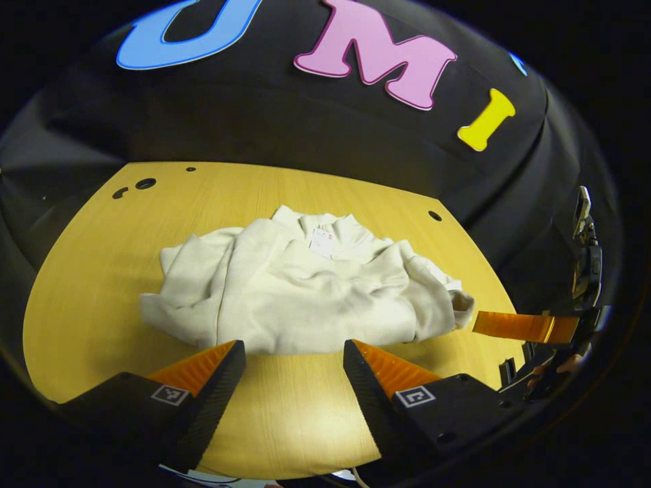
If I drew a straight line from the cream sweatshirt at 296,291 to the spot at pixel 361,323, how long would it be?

3.8 inches

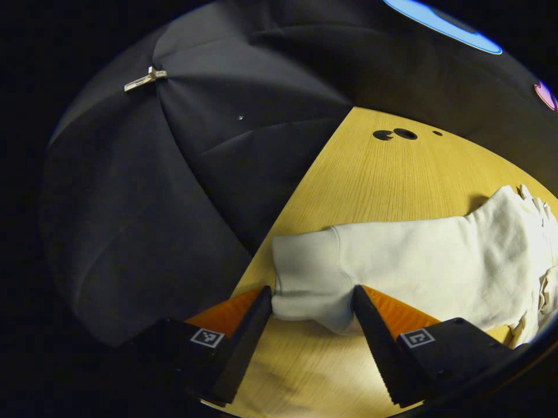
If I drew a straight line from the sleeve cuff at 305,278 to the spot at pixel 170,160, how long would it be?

15.3 inches

